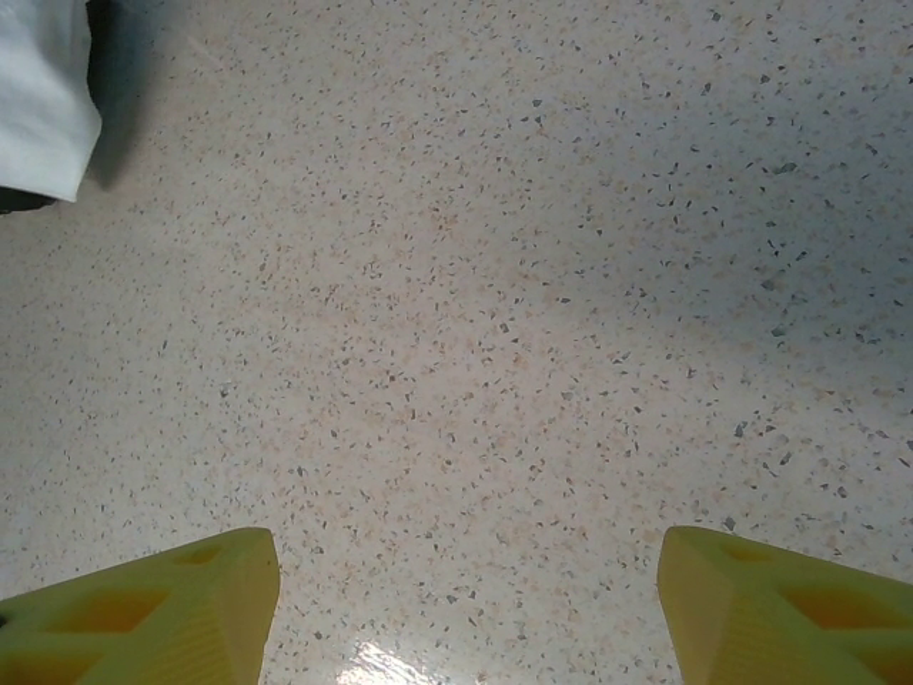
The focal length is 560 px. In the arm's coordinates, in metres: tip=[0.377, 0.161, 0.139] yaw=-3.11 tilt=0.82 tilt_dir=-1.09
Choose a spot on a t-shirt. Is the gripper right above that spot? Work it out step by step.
T-shirt: at (40, 100)
Where the gripper would land: (614, 523)
Gap right in the picture ≈ -0.307 m
Gap up in the picture ≈ 0.246 m
Picture right, in the arm's axes = (cos(yaw), sin(yaw)) = (cos(-3.11), sin(-3.11)) = (-1.000, -0.032)
Picture up, in the arm's axes = (-sin(yaw), cos(yaw)) = (0.032, -1.000)
Move = gap right × picture right + gap up × picture up = -0.307 × (-1.000, -0.032) + 0.246 × (0.032, -1.000) = (0.315, -0.236) m
New position = tip + move = (0.377, 0.161) + (0.315, -0.236) = (0.692, -0.075) m
Distance to move = √(0.315² + (-0.236)²) = 0.394 m
Lined up (within 0.02 m)? 0.394 ≥ 0.02, so no
